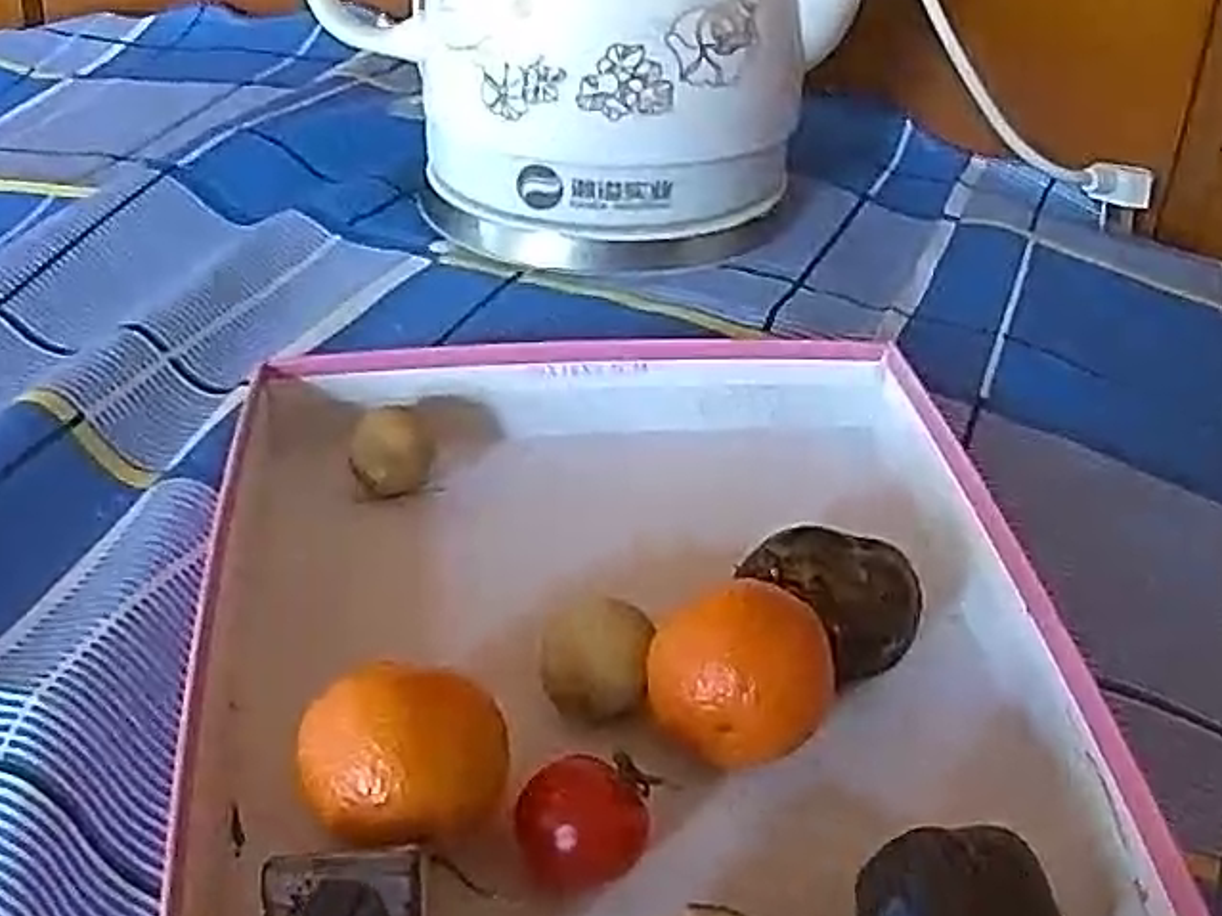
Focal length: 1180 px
If this photo were flipped horizontally, which side of the white electric kettle near column 612, row 37 would the dark brown fruit near column 855, row 582 appear on, left or right? Return JSON.
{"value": "left"}
Using a depth slice that isolates whichever of the small red tomato near column 580, row 815 and the white electric kettle near column 612, row 37 is nearer, would the slice contain the white electric kettle near column 612, row 37? Return JSON.
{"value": "no"}
To put the dark brown fruit near column 855, row 582 on the opposite side of the white electric kettle near column 612, row 37 in the camera's view, should it be moved right or left? Return JSON.
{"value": "left"}
Relative to the white electric kettle near column 612, row 37, does the small red tomato near column 580, row 815 belong to the foreground or the background of the shot? Return JSON.
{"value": "the foreground"}
